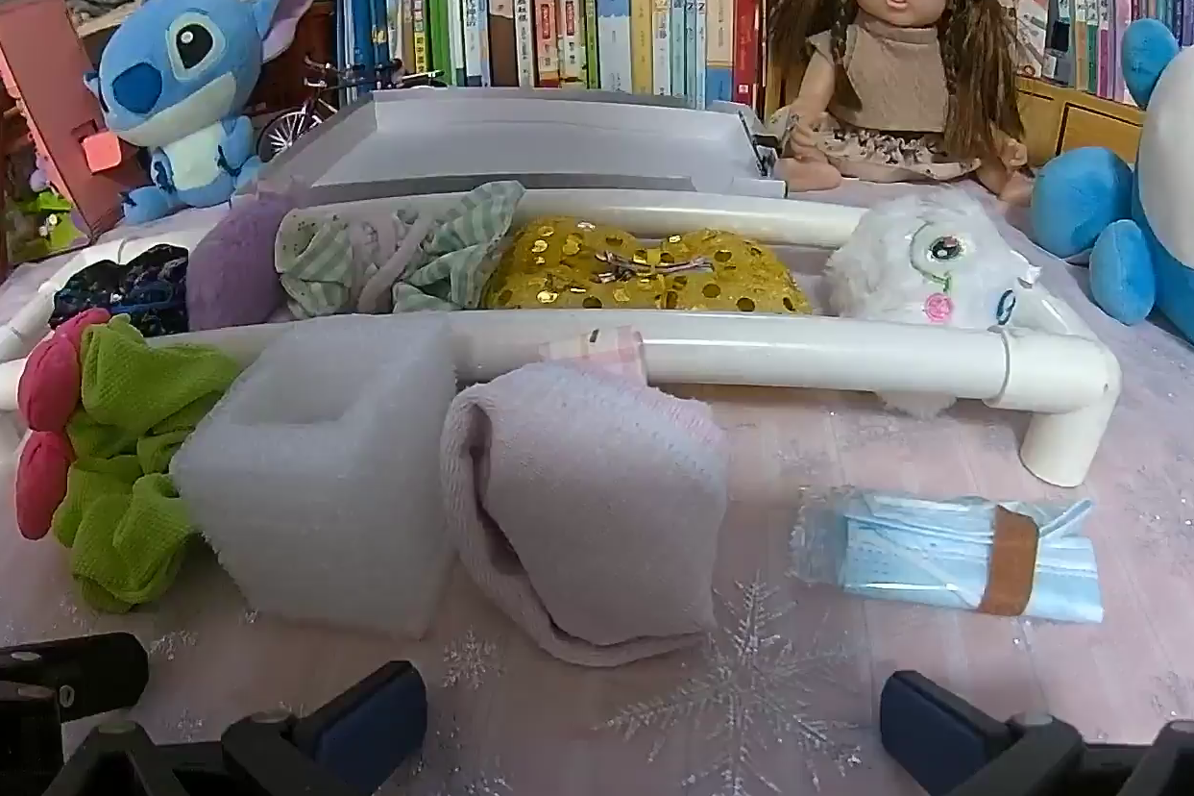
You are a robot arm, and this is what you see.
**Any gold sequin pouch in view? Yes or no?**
yes

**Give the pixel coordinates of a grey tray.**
[533, 143]

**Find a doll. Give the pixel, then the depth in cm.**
[893, 47], 39.9 cm

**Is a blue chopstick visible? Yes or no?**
no

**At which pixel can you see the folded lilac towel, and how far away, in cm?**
[591, 518], 14.2 cm

